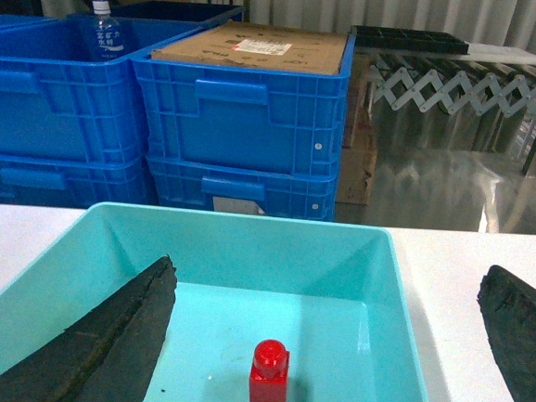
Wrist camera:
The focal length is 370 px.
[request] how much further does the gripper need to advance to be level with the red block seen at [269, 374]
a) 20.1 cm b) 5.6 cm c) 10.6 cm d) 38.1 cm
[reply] c)
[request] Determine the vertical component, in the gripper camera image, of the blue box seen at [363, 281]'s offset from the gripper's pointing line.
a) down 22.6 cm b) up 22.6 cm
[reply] a)
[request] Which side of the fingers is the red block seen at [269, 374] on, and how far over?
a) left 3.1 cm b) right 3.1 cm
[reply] a)
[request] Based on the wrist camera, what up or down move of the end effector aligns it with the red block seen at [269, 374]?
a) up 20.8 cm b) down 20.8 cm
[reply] b)
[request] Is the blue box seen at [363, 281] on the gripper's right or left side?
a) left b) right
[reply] b)
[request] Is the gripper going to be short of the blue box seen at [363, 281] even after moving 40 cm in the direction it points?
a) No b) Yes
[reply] a)
